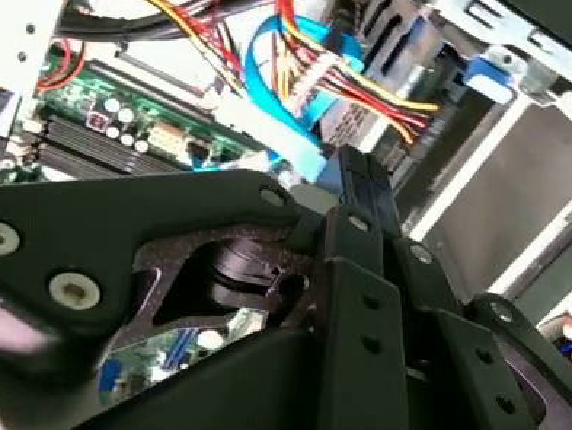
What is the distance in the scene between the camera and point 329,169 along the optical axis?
0.150 m

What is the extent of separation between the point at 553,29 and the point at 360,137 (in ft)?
0.267

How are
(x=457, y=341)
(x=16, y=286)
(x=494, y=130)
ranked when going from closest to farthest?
1. (x=16, y=286)
2. (x=457, y=341)
3. (x=494, y=130)

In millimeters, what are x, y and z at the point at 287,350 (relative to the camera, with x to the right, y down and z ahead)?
(0, 21, 87)

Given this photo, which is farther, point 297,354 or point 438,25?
point 438,25

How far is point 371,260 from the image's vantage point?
11.7 centimetres

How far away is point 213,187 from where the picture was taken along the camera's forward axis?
108mm

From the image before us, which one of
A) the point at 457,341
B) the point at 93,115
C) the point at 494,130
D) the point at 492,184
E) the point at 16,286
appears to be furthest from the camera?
the point at 93,115

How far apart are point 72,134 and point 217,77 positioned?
9.4 centimetres

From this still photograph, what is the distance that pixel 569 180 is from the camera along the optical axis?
24.6 cm

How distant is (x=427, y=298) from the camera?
0.373 feet

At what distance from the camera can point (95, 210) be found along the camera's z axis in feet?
0.287

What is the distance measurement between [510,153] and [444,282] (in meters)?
0.204

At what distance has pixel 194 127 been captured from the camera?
1.172ft

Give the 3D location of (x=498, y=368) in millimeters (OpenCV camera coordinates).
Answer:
(35, 25, 92)

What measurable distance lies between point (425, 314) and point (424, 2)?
0.108 m

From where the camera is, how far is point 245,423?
0.072 m

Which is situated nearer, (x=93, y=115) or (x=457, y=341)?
(x=457, y=341)

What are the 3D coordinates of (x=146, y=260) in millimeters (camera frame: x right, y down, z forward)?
(-22, 7, 91)

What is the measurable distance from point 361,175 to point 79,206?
0.080 metres

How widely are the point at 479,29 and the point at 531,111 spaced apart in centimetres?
13.8

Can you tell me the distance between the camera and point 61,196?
87mm
